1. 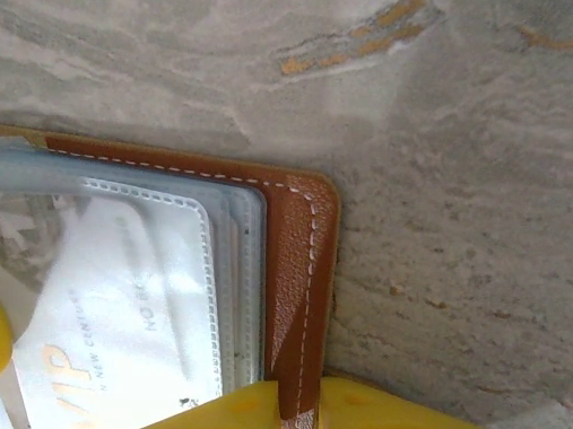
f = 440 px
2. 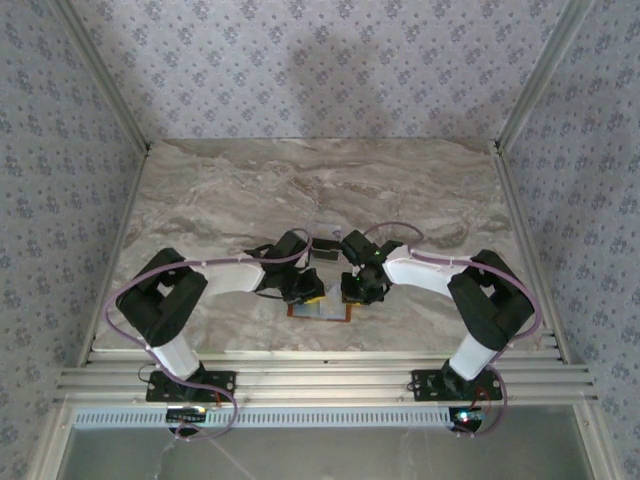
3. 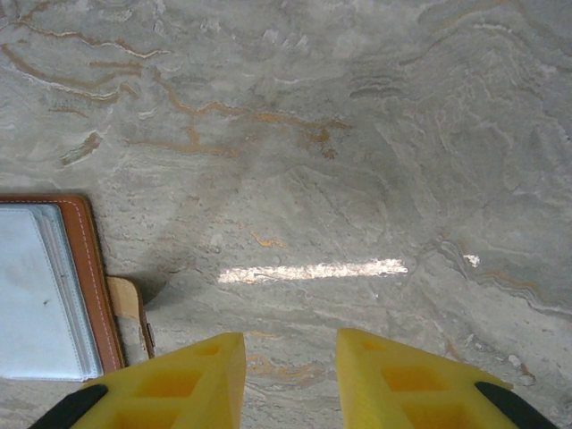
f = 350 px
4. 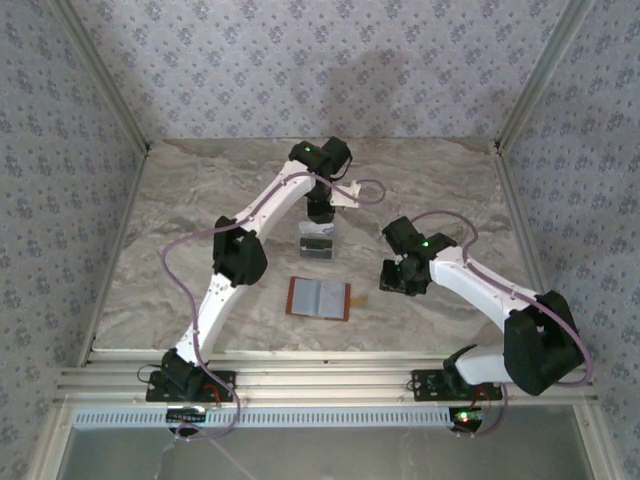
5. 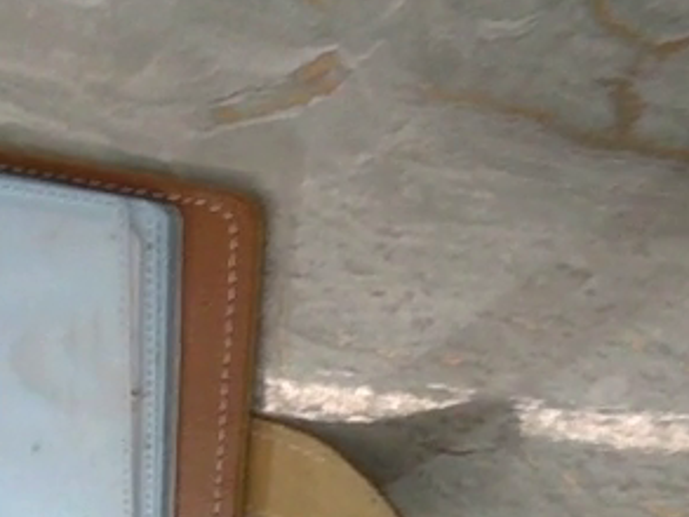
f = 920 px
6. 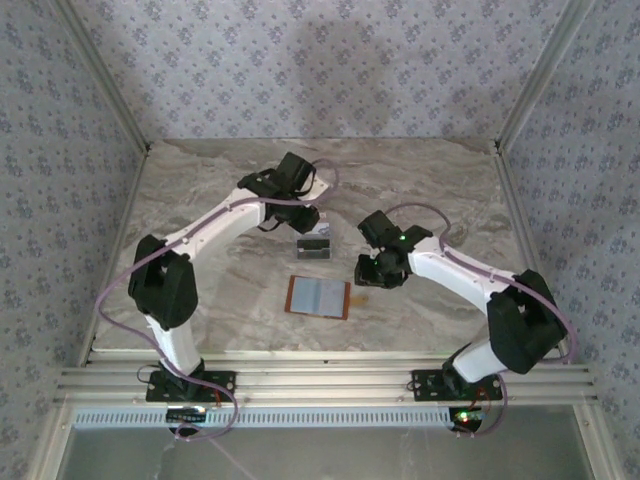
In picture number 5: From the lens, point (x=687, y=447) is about 0.144 meters away.
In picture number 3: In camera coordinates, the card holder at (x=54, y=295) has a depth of 0.165 meters.
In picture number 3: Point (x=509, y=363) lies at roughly 0.146 meters from the camera.
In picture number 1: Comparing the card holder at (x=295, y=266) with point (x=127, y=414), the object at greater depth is point (x=127, y=414).
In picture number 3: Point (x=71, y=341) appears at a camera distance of 0.172 meters.
